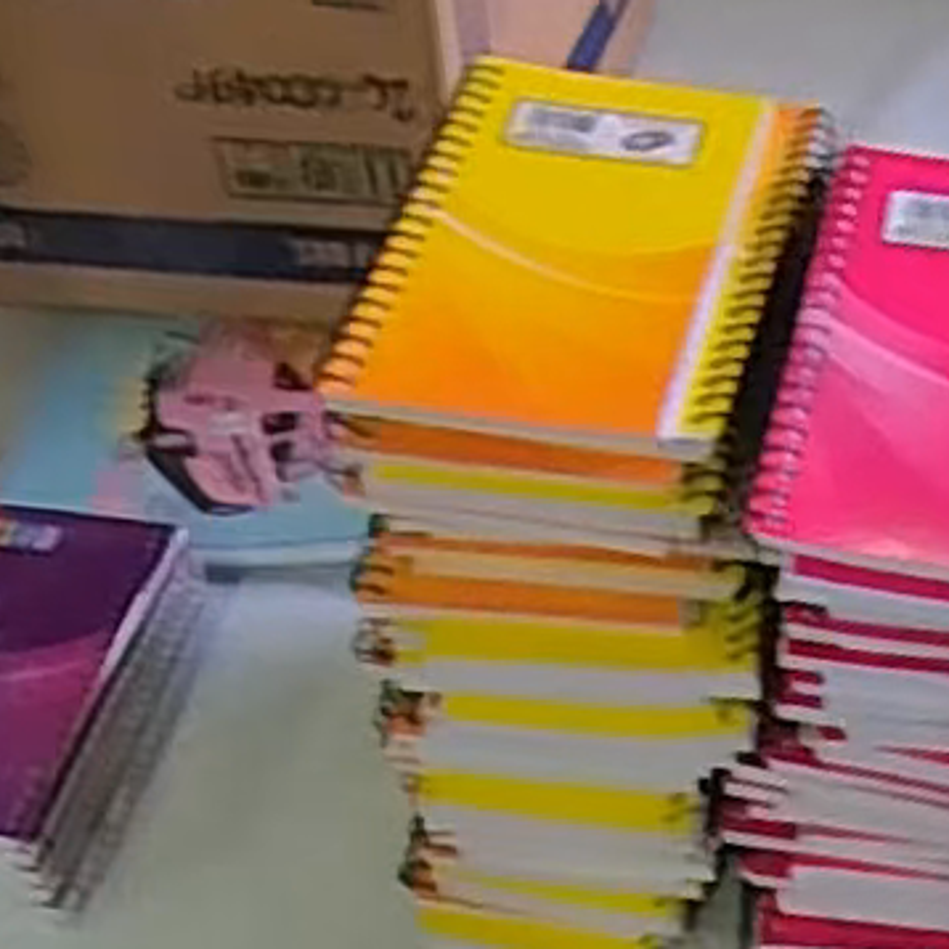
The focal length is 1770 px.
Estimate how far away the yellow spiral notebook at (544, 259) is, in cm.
43.6
